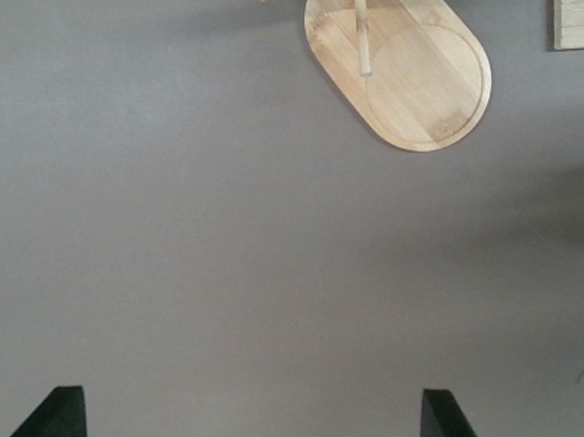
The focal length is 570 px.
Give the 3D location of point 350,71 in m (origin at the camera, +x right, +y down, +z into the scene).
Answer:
(0.060, -0.150, 0.579)

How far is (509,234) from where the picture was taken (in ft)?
2.021

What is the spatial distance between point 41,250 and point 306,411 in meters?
0.347

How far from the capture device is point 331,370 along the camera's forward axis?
0.645 m

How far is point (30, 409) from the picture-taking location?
2.165 ft

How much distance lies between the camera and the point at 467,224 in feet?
2.017

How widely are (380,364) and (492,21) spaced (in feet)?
1.265

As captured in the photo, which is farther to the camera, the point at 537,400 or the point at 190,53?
the point at 537,400

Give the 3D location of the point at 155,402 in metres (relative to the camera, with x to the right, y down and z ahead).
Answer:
(-0.157, 0.211, 0.656)

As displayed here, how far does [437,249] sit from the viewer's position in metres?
0.620

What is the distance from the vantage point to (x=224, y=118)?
599 millimetres

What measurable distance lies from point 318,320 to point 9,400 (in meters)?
0.371

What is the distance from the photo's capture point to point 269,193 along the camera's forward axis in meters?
0.612

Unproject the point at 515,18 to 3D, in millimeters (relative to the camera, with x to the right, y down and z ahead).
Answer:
(229, -205, 577)

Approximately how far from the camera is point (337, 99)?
59.4 cm

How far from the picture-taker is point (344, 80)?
0.580m

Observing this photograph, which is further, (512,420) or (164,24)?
(512,420)

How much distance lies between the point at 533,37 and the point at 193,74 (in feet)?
1.157

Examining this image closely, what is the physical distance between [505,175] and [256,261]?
11.08 inches

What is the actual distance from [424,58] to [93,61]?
34.3cm

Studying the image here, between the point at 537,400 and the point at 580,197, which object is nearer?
the point at 580,197
